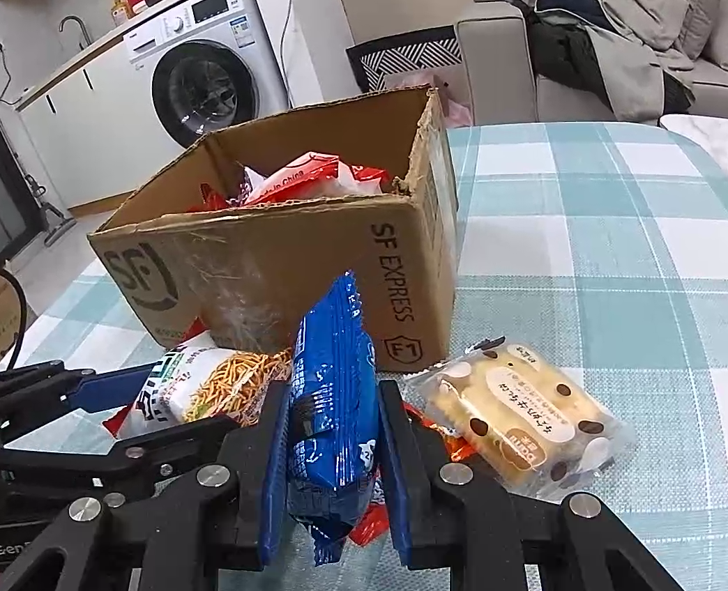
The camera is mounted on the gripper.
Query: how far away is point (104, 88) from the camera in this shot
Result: Approximately 1.689 m.
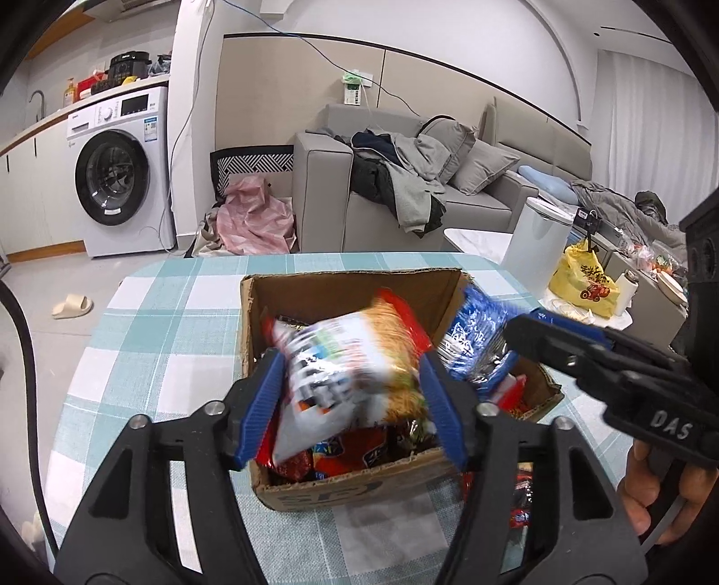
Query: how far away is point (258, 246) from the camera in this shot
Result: Approximately 1.515 m.
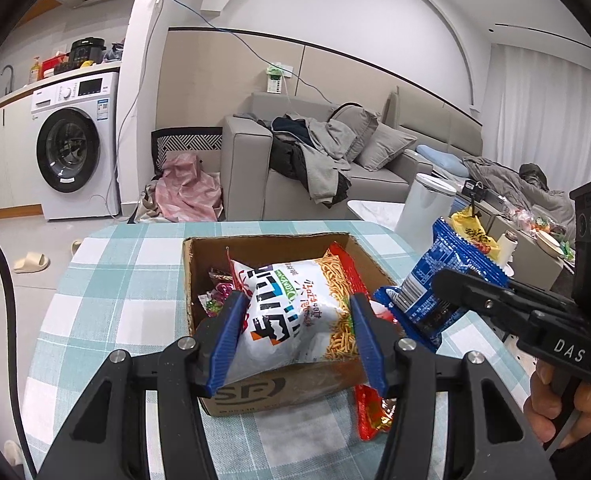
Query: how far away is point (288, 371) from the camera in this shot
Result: Approximately 0.181 m.
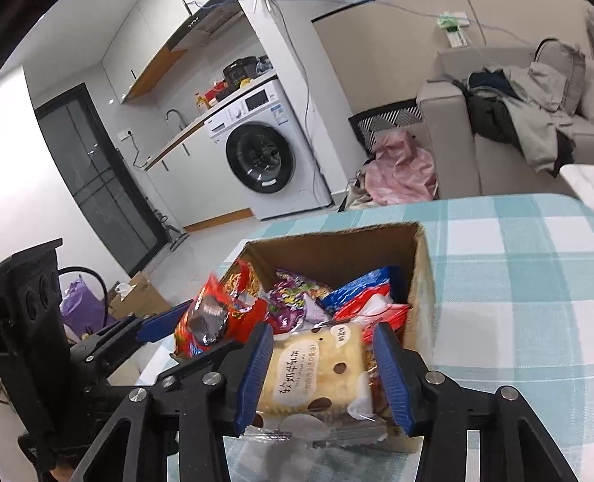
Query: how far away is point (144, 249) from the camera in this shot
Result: Approximately 2.533 m.
